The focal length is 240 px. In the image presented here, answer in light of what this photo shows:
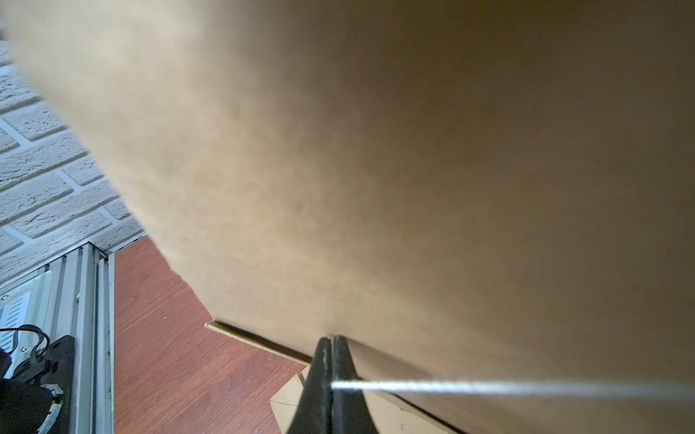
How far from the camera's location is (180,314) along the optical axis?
36.6cm

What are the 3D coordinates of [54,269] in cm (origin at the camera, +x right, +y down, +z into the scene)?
(-53.9, 10.3, 46.7)

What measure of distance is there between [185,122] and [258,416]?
1.056 ft

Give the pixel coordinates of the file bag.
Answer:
[376,169]

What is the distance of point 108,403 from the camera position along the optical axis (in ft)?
1.003

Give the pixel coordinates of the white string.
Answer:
(488, 389)

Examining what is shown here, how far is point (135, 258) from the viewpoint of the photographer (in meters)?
0.456

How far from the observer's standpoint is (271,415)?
0.872 feet

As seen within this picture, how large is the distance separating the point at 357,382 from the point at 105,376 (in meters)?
0.438

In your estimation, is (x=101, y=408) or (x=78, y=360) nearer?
(x=101, y=408)

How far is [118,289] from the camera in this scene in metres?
0.417

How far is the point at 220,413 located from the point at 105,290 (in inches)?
12.53

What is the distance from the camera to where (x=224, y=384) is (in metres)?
0.294

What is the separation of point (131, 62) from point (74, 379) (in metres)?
0.484

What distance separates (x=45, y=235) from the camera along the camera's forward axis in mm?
462

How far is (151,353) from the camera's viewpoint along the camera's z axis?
33.5cm

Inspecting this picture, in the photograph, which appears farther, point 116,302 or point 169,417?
point 116,302

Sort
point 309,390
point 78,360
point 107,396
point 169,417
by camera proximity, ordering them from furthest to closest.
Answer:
point 78,360, point 107,396, point 169,417, point 309,390

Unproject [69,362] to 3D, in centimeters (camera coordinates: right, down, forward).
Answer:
(-37.0, 19.5, 33.9)
